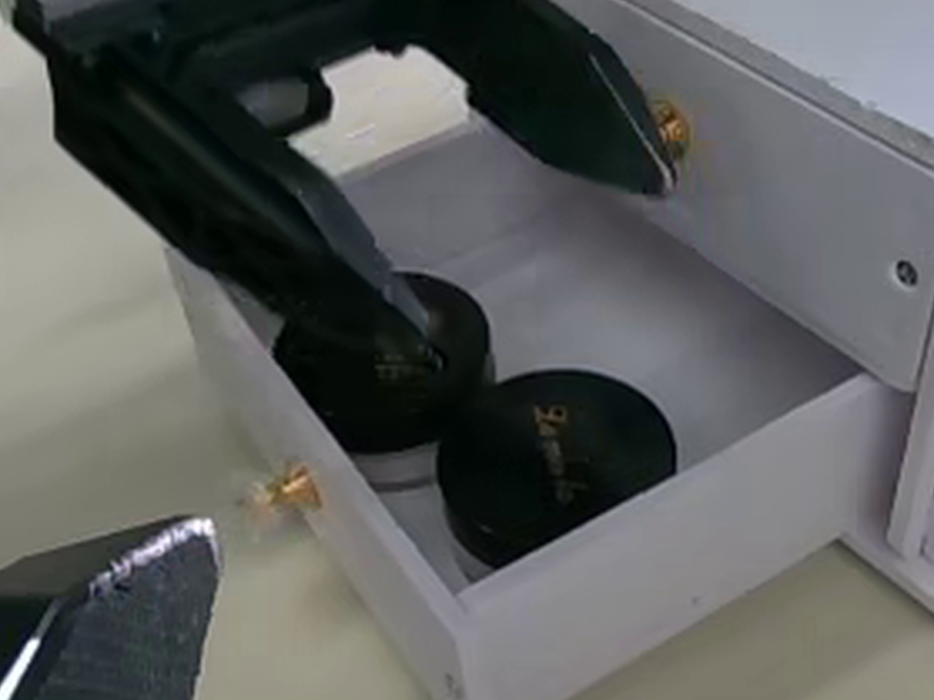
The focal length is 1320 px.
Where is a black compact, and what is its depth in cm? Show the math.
Position in the image: (547, 447)
Edges: (444, 503), (648, 401)
Apparent span = sqrt((648 - 444)**2 + (503 - 401)**2) = 228 px
Actual span ~ 5.2 cm
Depth = focal length * actual span / apparent span = 1320 * 5.2 / 228 = 30.1 cm
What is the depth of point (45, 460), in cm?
34.7
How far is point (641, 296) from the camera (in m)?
0.36
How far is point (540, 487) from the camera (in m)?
0.29
